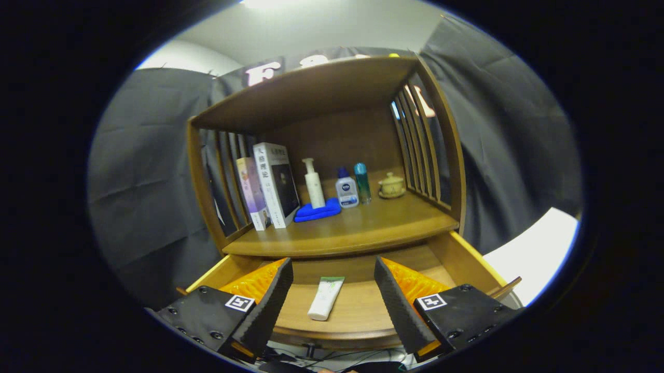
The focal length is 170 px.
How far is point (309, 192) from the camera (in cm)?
53.1
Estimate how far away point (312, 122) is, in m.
0.582
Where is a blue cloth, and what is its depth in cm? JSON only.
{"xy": [317, 212], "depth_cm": 47.2}
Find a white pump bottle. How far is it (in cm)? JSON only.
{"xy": [314, 184], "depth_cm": 51.9}
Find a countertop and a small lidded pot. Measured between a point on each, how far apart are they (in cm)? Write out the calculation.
Countertop: at (357, 230), depth ≈ 34.0 cm
Small lidded pot: at (391, 186), depth ≈ 49.2 cm
Offset in the image plane ≈ 16.8 cm
Depth offset = 49.2 - 34.0 = 15.2 cm
Straight-line distance = √(offset in the image plane² + depth offset²) = √(16.8² + 15.2²) = 22.7 cm
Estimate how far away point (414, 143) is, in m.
0.416
